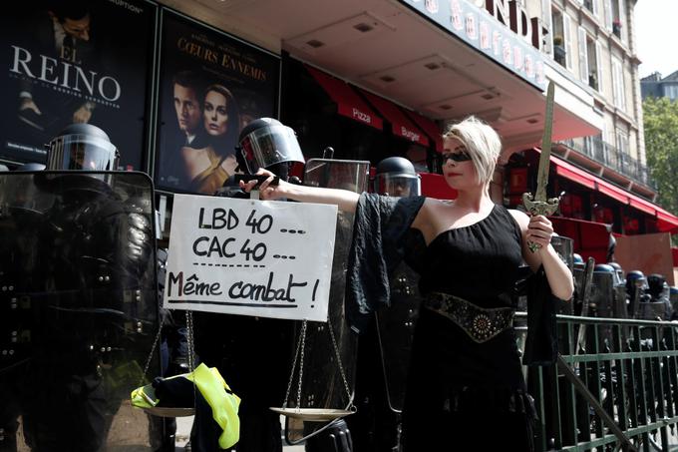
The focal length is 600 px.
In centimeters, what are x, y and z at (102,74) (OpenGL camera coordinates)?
(-273, 175, -694)

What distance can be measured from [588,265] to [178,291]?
4.00m

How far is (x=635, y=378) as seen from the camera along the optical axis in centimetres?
433

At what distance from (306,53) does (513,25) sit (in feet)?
13.5

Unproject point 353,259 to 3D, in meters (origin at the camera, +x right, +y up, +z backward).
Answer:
(0.06, -0.13, -2.30)

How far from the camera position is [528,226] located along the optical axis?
223cm

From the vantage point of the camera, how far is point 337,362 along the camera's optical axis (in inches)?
113

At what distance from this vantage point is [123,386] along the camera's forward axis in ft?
8.00

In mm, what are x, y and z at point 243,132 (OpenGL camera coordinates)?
(-505, 497, -3197)

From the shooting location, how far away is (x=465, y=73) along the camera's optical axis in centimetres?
1019

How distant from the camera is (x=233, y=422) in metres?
2.09

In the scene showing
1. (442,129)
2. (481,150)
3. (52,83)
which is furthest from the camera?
(442,129)

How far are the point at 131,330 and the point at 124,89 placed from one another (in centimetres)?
539

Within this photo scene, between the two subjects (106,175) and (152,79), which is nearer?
(106,175)

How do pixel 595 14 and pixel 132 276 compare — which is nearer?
pixel 132 276

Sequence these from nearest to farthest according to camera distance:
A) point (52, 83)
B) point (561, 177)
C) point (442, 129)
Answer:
point (52, 83)
point (442, 129)
point (561, 177)

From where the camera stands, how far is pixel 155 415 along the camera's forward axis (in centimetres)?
239

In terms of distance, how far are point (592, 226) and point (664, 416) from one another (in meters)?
5.37

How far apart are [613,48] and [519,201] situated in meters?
12.6

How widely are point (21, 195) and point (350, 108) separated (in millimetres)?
7347

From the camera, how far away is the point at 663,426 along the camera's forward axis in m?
4.48

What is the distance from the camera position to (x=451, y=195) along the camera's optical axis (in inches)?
250

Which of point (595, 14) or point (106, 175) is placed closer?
point (106, 175)
